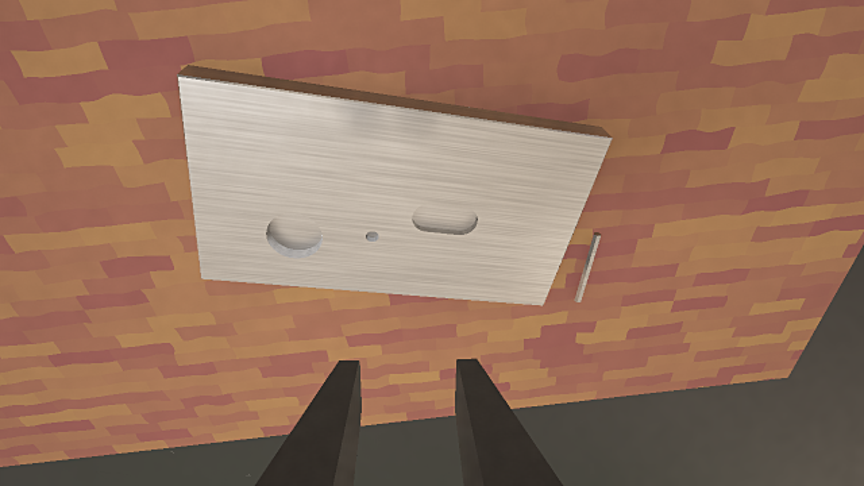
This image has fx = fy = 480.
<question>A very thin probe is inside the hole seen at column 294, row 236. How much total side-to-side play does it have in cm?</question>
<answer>2</answer>
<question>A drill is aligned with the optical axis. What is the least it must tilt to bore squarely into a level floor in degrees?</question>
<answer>36</answer>
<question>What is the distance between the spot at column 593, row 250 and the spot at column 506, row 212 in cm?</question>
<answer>5</answer>
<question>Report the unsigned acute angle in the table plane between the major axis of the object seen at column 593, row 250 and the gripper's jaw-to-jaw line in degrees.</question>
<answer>89</answer>
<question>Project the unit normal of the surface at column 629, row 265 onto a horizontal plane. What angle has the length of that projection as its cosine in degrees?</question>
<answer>90</answer>
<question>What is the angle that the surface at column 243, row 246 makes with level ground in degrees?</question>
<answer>0</answer>
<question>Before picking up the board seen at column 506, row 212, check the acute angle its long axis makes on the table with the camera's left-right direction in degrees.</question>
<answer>10</answer>
